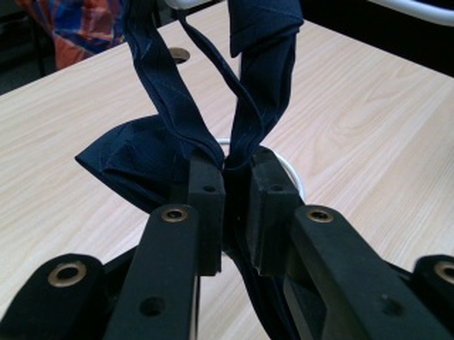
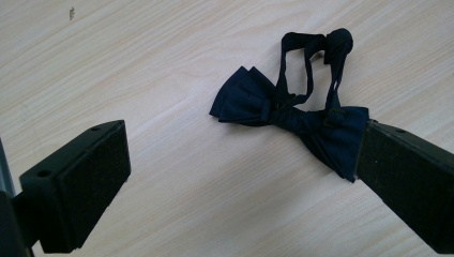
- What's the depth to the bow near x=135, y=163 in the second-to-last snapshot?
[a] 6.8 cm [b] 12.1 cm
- [b] 12.1 cm
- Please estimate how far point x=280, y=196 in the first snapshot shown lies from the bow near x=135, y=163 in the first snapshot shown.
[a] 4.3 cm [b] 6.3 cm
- [b] 6.3 cm
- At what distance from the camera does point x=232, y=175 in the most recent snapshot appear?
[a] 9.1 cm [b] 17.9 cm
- [b] 17.9 cm
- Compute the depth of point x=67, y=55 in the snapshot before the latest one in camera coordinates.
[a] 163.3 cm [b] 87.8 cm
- [b] 87.8 cm
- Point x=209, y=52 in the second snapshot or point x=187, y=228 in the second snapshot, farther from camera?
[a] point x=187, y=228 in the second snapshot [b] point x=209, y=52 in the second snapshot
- [b] point x=209, y=52 in the second snapshot
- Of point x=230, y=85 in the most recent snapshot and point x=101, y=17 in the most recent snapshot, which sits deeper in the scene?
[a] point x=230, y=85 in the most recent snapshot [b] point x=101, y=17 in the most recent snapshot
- [b] point x=101, y=17 in the most recent snapshot
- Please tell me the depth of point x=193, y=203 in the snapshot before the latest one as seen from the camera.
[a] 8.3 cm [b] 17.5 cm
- [a] 8.3 cm
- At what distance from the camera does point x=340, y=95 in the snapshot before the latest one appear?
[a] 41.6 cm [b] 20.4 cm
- [a] 41.6 cm
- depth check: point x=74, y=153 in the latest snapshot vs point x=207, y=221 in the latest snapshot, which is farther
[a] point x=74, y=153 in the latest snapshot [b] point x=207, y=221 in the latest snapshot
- [b] point x=207, y=221 in the latest snapshot
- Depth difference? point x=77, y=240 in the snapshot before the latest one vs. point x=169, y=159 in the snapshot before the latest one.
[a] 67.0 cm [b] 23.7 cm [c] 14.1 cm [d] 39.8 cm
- [c] 14.1 cm
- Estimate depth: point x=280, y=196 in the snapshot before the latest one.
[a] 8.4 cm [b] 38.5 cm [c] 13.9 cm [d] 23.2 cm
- [a] 8.4 cm
